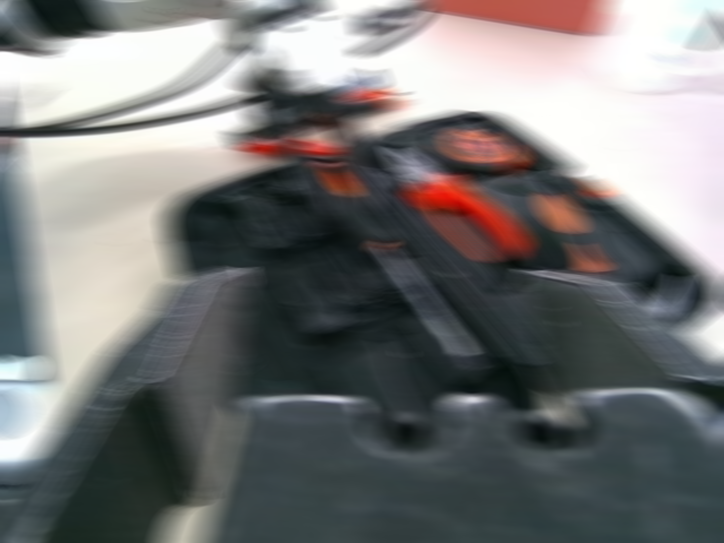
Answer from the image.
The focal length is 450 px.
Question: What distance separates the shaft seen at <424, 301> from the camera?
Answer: The photo places the shaft seen at <424, 301> at a depth of 27.0 centimetres.

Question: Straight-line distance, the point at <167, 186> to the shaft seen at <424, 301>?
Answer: Between the point at <167, 186> and the shaft seen at <424, 301>, the distance is 23.5 centimetres.

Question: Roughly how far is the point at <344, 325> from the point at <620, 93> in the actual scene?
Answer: The direct distance between the point at <344, 325> and the point at <620, 93> works out to 45.0 centimetres.

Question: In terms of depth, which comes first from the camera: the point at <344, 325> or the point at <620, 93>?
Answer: The nearer to the camera, of the point at <344, 325> and the point at <620, 93>, is the point at <344, 325>.

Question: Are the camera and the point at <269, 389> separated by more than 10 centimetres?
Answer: Yes.

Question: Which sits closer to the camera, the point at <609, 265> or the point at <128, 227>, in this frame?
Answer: In this photo, of the point at <609, 265> and the point at <128, 227>, the one closer to the camera is the point at <609, 265>.

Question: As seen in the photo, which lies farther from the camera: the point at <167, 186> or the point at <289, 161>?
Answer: Seen from the camera, of the point at <167, 186> and the point at <289, 161> the further one is the point at <167, 186>.

